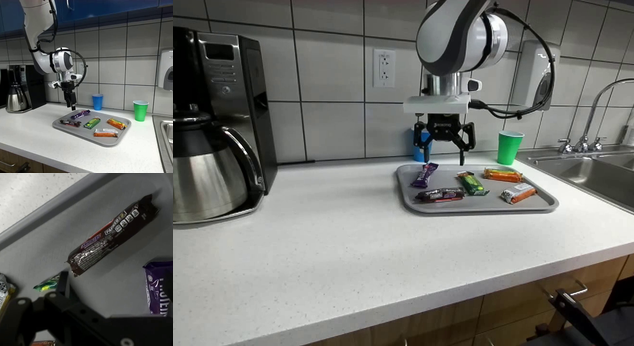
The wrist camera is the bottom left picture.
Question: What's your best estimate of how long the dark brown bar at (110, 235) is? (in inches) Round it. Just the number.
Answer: 5

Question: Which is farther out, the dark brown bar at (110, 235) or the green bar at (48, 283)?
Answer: green bar

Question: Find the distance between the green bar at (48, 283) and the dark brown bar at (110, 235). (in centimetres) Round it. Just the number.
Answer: 12

